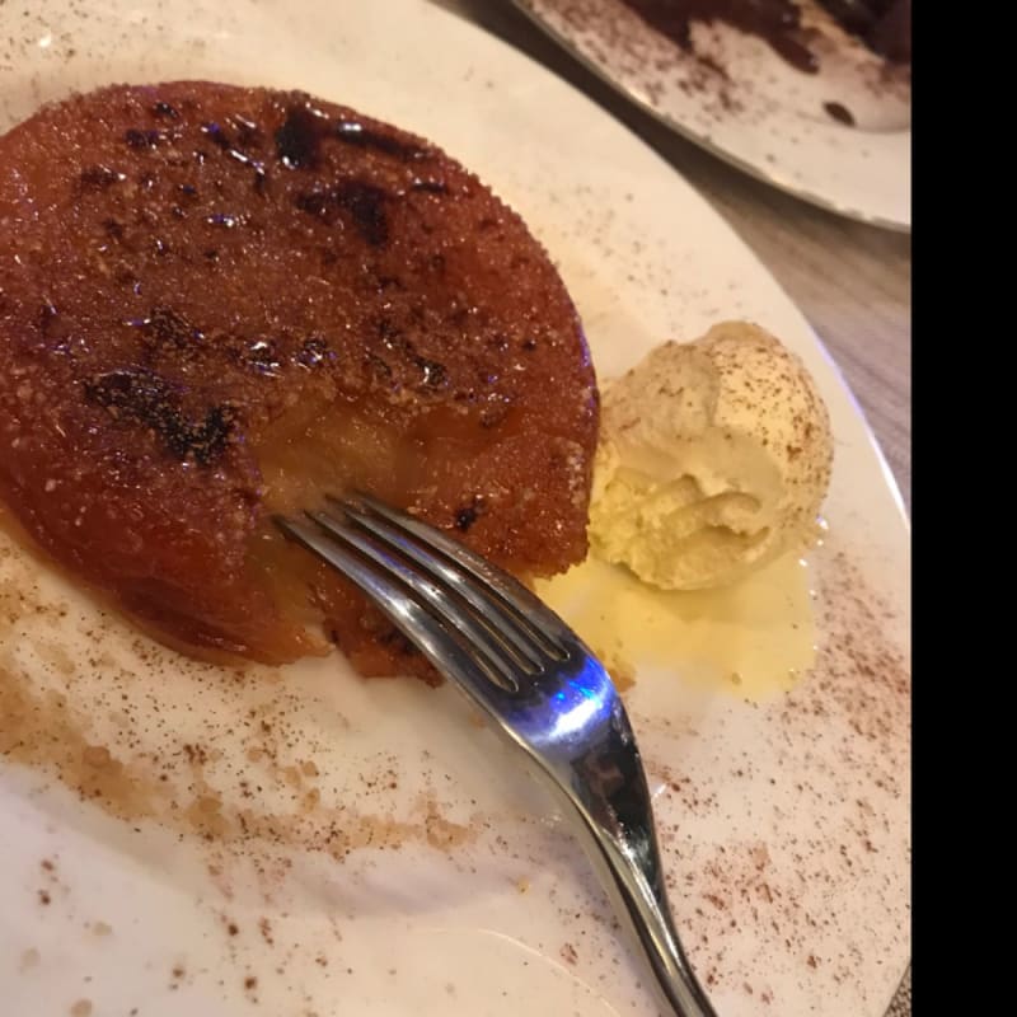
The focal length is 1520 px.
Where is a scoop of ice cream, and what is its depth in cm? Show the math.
Pixel: (709, 459)
Endpoints: (638, 576), (781, 345)
Size in the image = √((781 − 638)² + (576 − 345)²) = 272 px
Actual size ≈ 5.1 cm
Depth = focal length × actual size ÷ size in the image = 1520 × 5.1 ÷ 272 = 28.5 cm
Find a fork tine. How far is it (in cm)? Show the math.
Pixel: (407, 615)
Endpoints: (277, 516), (504, 702)
Size in the image = √((504 − 277)² + (702 − 516)²) = 293 px
Actual size ≈ 4.5 cm
Depth = focal length × actual size ÷ size in the image = 1520 × 4.5 ÷ 293 = 23.3 cm
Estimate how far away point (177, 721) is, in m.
0.232
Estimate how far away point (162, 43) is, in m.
0.284
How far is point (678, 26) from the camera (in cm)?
37.9
